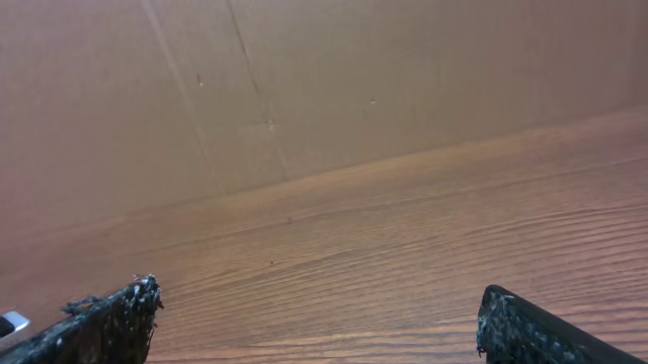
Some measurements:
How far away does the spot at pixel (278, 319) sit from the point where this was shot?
34.1 centimeters

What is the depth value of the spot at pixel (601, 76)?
53.4 centimeters

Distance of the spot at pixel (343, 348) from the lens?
29.0 centimeters

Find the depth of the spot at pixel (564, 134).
52.0 centimeters

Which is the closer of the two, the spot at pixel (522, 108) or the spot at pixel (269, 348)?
The spot at pixel (269, 348)

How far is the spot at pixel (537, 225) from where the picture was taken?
35.8 centimeters

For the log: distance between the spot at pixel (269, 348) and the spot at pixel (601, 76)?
64.6 centimeters

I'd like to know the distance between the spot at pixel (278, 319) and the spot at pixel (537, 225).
29.6 centimeters

